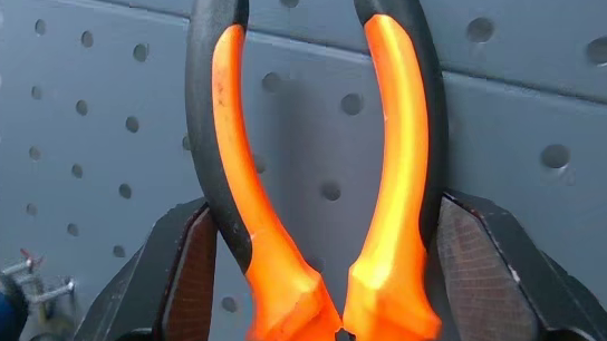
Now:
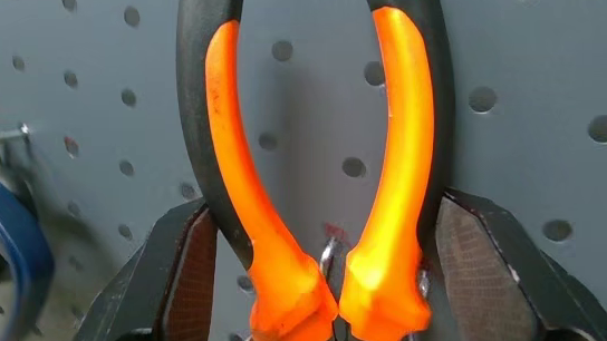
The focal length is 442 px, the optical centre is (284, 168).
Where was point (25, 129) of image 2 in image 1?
[71, 284]
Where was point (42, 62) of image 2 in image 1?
[95, 235]
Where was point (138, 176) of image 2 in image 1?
out of view
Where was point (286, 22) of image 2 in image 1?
[321, 244]
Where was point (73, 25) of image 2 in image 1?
[127, 210]
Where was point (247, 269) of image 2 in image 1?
on the gripper
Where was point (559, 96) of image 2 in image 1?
hidden
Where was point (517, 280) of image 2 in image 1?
on the gripper
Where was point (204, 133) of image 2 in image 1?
moved
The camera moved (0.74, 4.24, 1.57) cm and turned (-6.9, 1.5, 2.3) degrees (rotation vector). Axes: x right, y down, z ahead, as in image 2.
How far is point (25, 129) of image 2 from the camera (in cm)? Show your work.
In image 1: (71, 284)
Lens distortion: small
Without the rotation = (71, 284) rotated by (6.9, -1.5, -2.3) degrees = (66, 238)
Disparity in y = 238 - 129 = 109 px
Pixels from centre = 238 - 168 = 70 px
Depth = (focal length × move down - pixels from centre × move ahead) / disparity = (442 × 4.24 - 70 × 1.57) / 109 = (1874.08 - 109.9) / 109 = 1764.18 / 109 = 16.2 cm
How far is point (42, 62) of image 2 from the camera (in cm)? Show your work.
In image 1: (95, 235)
Lens distortion: small
Without the rotation = (95, 235) rotated by (6.9, -1.5, -2.3) degrees = (85, 189)
Disparity in y = 189 - 62 = 127 px
Pixels from centre = 189 - 168 = 21 px
Depth = (focal length × move down - pixels from centre × move ahead) / disparity = (442 × 4.24 - 21 × 1.57) / 127 = (1874.08 - 32.97) / 127 = 1841.11 / 127 = 14.5 cm
